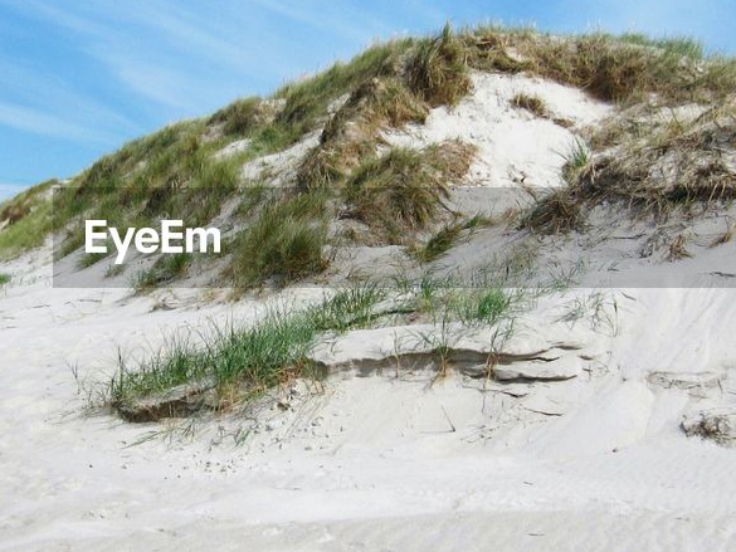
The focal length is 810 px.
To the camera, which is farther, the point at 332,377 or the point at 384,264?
the point at 384,264

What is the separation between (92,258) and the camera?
1104 centimetres

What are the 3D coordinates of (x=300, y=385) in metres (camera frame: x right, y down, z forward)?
(-0.40, 0.63, 4.73)

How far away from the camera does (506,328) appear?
483cm

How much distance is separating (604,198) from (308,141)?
16.9 ft

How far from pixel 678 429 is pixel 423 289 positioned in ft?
6.30

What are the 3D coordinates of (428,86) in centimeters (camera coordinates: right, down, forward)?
(71, -230, 982)

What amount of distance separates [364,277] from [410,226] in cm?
110

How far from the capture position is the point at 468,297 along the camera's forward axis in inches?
213

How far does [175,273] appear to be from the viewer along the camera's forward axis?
28.5 feet

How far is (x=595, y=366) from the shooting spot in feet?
15.5

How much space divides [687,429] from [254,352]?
2.35 metres

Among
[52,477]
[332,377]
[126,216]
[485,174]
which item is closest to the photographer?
[52,477]

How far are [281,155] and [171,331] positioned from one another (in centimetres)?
482

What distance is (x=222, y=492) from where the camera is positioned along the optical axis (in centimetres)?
362

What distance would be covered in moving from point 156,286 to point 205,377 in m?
3.99

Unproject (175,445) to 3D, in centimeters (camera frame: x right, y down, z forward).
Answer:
(-105, 91, 435)

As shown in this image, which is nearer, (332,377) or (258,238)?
(332,377)

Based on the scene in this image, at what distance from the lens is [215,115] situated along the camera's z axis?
586 inches

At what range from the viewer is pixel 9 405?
5.06 m

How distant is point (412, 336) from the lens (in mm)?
4887

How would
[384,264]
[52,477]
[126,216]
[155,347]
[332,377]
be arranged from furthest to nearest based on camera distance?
[126,216] → [384,264] → [155,347] → [332,377] → [52,477]
